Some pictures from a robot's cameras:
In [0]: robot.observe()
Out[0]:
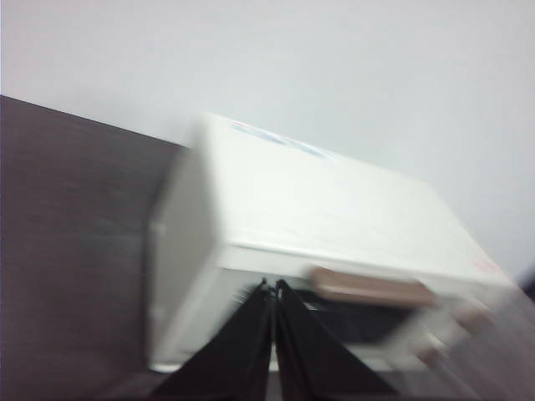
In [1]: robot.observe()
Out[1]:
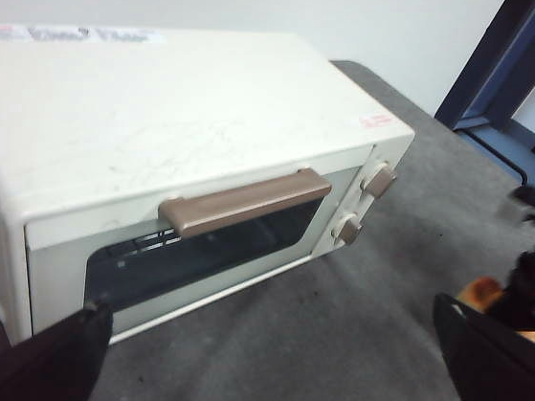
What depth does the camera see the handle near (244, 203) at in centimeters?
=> 29.1 cm
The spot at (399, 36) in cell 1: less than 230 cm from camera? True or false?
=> true
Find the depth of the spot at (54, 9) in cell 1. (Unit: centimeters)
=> 61.5 cm
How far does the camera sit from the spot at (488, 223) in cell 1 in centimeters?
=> 74.8 cm
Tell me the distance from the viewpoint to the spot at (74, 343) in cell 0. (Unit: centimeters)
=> 36.8 cm
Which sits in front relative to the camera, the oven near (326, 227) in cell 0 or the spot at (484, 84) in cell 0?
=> the oven near (326, 227) in cell 0
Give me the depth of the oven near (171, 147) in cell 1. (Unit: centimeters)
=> 29.1 cm
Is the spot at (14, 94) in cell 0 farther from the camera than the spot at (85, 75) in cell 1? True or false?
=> true
